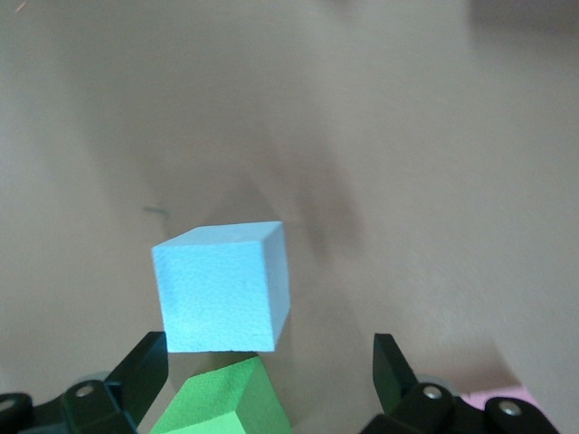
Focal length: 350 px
The z-distance from the camera to the green block at x=222, y=402 is 20.5 centimeters.
The light blue block at x=222, y=287 sits 17.2 centimeters from the camera.
The distance between the camera and the point at x=535, y=167 comes out to 20.6 centimeters.
Seen from the camera, the point at x=386, y=165 lies at a depth of 21.7 centimeters.
Relative to the camera, the point at x=421, y=123 sits at a depth of 21.0 centimeters.
